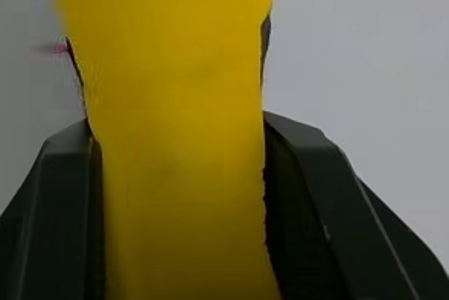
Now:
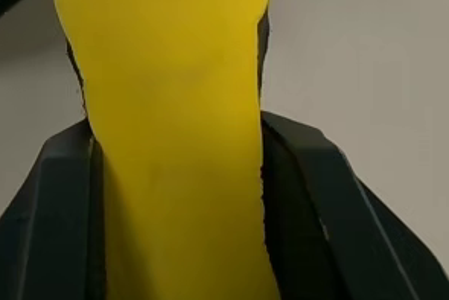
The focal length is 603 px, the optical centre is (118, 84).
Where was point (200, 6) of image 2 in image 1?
moved
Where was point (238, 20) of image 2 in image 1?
moved
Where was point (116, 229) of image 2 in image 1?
moved
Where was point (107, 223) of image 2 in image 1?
on the gripper
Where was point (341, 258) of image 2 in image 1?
on the gripper
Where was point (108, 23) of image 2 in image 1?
moved
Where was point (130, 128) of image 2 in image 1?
moved
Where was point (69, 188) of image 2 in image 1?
on the gripper
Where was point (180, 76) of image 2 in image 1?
moved
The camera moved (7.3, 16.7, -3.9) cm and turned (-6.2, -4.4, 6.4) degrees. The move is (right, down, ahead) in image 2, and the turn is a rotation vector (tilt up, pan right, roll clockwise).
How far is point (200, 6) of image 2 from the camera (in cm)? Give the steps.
Match in image 1: it moved, so can't triangulate
Depth ≈ 8.9 cm
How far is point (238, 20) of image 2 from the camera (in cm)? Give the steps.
Match in image 1: it moved, so can't triangulate
Depth ≈ 8.9 cm
